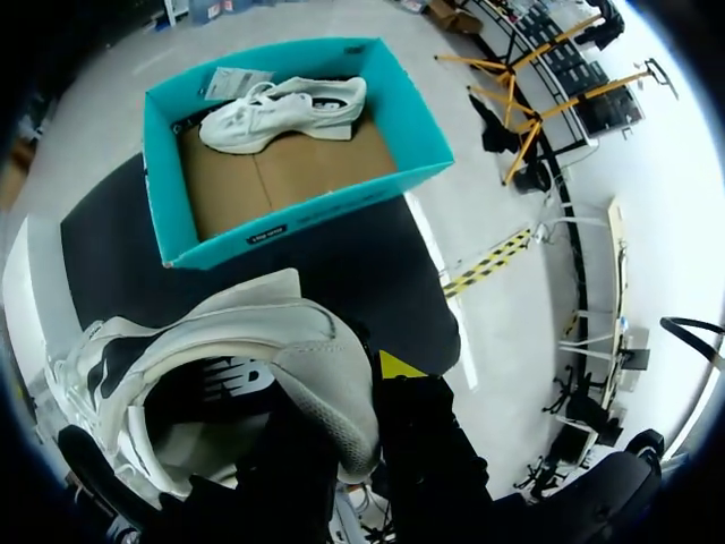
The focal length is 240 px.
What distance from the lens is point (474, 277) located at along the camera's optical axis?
4.819 feet

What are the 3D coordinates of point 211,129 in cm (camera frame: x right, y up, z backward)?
(-24.9, 22.4, -28.4)

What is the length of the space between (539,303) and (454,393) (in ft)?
3.799

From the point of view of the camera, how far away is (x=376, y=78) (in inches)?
13.91

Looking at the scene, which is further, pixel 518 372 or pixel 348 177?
pixel 518 372

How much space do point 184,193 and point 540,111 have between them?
2949 millimetres

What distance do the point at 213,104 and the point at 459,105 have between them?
189.0 cm

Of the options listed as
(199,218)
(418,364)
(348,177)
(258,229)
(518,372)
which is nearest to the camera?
(258,229)

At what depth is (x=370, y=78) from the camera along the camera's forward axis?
365 mm

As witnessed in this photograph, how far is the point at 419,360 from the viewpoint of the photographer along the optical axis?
464 mm

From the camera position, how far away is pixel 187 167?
0.317 m

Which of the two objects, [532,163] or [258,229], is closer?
[258,229]

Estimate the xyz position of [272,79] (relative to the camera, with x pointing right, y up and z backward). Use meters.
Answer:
(-0.163, 0.333, -0.306)

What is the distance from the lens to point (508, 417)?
5.338ft

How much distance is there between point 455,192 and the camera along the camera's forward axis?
1.441 metres

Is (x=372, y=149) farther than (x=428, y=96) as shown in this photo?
No

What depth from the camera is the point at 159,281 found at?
31.0 cm

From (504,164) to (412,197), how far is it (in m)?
1.050

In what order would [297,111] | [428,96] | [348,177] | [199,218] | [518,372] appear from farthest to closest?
[518,372] > [428,96] > [348,177] > [199,218] > [297,111]

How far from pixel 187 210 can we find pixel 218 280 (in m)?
0.129

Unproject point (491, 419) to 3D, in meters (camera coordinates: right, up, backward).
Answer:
(1.097, -1.320, -1.551)

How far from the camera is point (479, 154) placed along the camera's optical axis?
5.038ft

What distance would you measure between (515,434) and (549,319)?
1.290m
